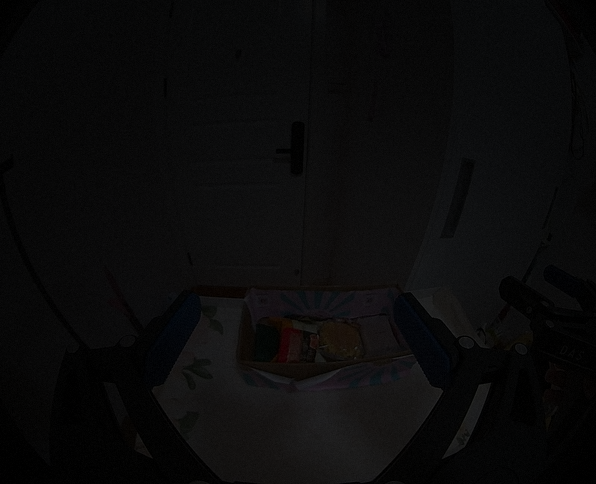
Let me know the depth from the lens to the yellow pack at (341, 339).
That's 0.377 m.

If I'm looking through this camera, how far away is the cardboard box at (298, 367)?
Its depth is about 0.288 m.

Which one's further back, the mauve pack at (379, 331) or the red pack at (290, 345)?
It's the mauve pack.

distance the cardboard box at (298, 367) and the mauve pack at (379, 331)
Straight line: 0.198 m.

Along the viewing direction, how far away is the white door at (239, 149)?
1.088 m, roughly.

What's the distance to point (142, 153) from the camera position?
Roughly 0.882 m from the viewpoint.

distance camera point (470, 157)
About 0.373 m.

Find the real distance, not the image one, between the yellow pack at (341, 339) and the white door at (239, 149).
About 1.003 m.

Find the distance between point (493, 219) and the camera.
Somewhere near 0.464 m.

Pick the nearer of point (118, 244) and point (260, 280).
It looks like point (118, 244) is nearer.

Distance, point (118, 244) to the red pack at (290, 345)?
Looks like 0.855 m.

